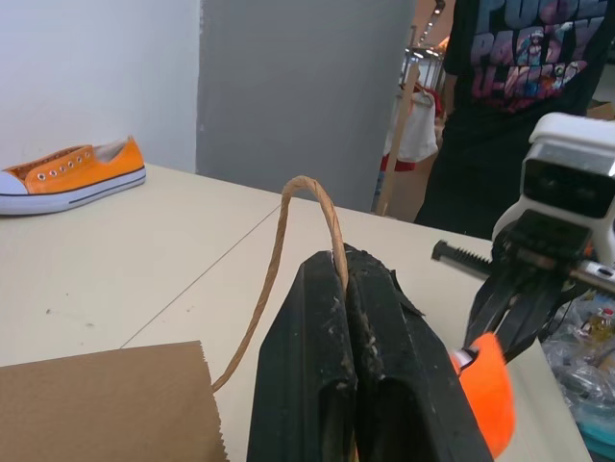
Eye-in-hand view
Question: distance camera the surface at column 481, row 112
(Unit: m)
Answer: roughly 0.888 metres

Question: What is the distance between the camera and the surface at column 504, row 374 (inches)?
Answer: roughly 5.6 inches

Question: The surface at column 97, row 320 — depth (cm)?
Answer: roughly 34.5 centimetres

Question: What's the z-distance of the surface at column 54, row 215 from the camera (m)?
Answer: roughly 0.509 metres

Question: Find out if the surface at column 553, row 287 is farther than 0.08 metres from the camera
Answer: yes

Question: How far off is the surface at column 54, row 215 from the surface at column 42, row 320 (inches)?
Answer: roughly 9.0 inches

